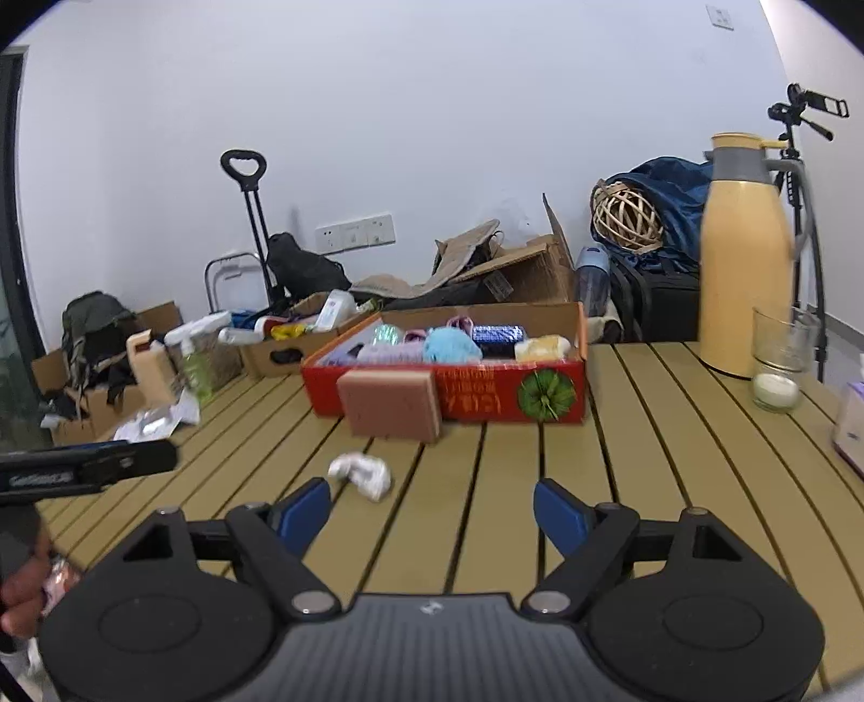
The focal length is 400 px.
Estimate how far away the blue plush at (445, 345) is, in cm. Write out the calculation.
Real size ≈ 6.8 cm
Endpoints: (424, 345), (477, 345)
Apparent size = 477 - 424 = 53 px
Depth = focal length · real size / apparent size = 400 · 6.8 / 53 = 51.3 cm
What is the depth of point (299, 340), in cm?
62.0
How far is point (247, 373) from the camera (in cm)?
70.8
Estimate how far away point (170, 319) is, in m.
1.358
